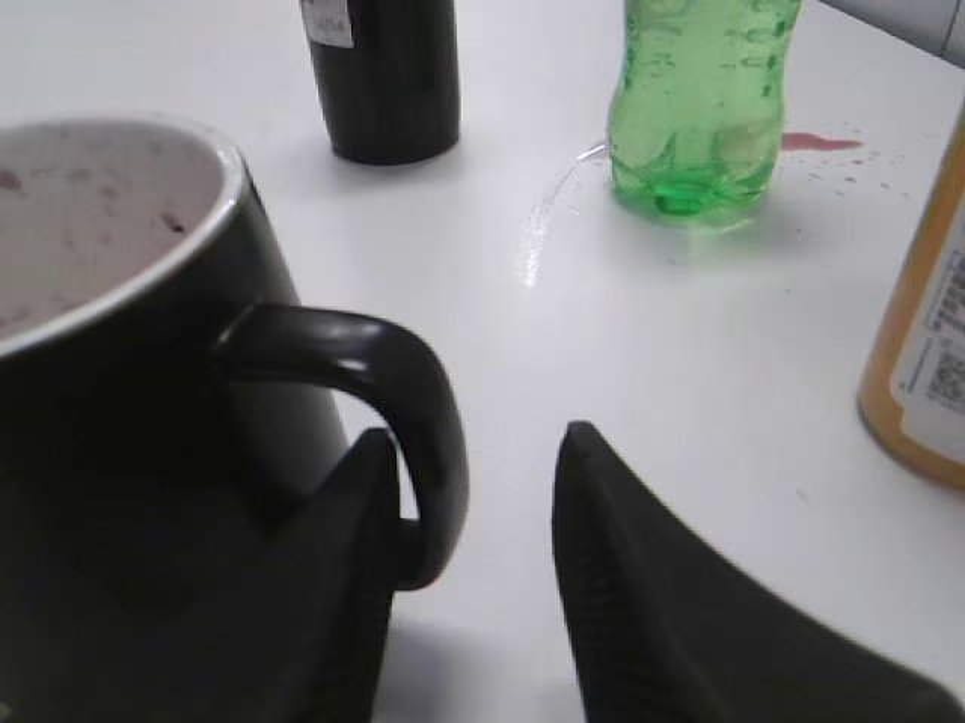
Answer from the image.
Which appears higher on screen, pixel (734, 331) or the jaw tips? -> pixel (734, 331)
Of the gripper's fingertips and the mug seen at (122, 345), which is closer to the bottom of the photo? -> the gripper's fingertips
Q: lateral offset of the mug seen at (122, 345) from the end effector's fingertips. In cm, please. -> 4.4 cm to the left
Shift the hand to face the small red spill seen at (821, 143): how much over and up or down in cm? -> 13.7 cm to the right, then 2.1 cm up
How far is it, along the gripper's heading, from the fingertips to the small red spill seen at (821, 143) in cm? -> 19.0 cm
